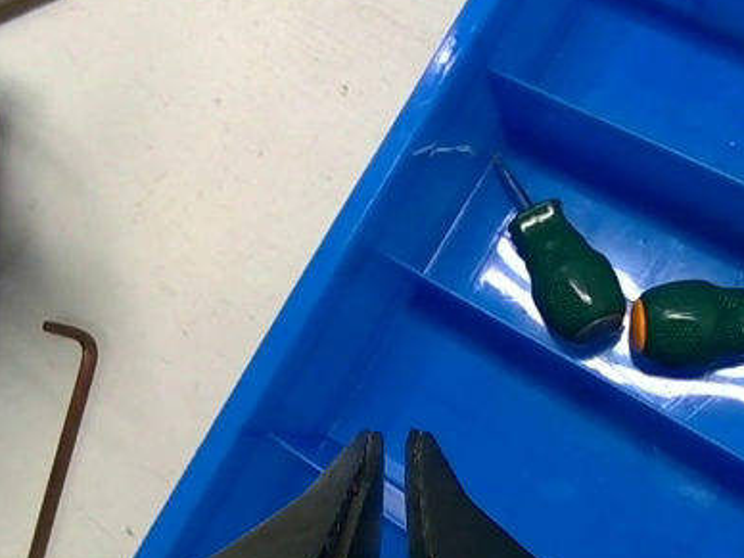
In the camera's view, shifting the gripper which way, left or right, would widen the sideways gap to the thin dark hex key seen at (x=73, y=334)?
Right
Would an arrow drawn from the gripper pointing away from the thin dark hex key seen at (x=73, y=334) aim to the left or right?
Right
